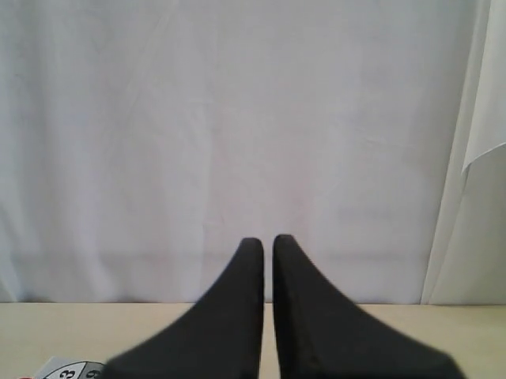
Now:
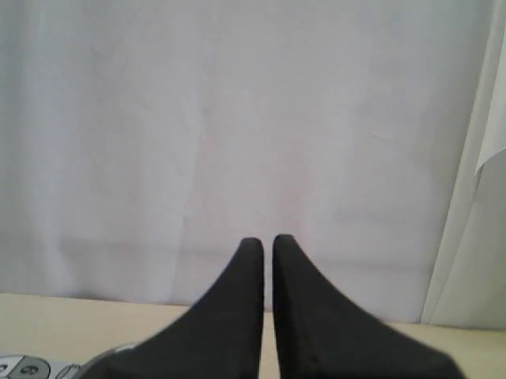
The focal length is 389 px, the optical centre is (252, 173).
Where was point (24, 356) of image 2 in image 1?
[86, 362]
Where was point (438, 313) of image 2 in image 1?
[435, 293]
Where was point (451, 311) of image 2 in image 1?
[448, 291]
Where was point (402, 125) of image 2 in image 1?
[394, 132]
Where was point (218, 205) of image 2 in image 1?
[233, 215]
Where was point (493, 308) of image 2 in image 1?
[486, 286]
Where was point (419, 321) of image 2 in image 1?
[419, 302]
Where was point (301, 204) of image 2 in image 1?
[307, 209]
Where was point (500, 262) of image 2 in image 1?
[490, 247]
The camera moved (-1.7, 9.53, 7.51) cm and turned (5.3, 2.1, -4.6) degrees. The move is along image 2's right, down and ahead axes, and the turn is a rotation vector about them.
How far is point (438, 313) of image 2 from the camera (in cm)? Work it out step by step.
Match in image 1: (435, 293)
Lens distortion: small
Without the rotation = (435, 293) rotated by (-5.3, -2.1, 4.6) degrees = (412, 346)
Shift in y = 346 - 313 = 33 px
Pixels from centre = 346 - 173 = 173 px
Depth = (focal length × move down - pixels from centre × move ahead) / shift = (389 × 9.53 - 173 × 7.51) / 33 = (3707.17 - 1299.23) / 33 = 2407.94 / 33 = 73.0 cm
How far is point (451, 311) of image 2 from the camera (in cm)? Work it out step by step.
Match in image 1: (448, 291)
Lens distortion: small
Without the rotation = (448, 291) rotated by (-5.3, -2.1, 4.6) degrees = (425, 344)
Shift in y = 344 - 311 = 33 px
Pixels from centre = 344 - 173 = 171 px
Depth = (focal length × move down - pixels from centre × move ahead) / shift = (389 × 9.53 - 171 × 7.51) / 33 = (3707.17 - 1284.21) / 33 = 2422.96 / 33 = 73.4 cm
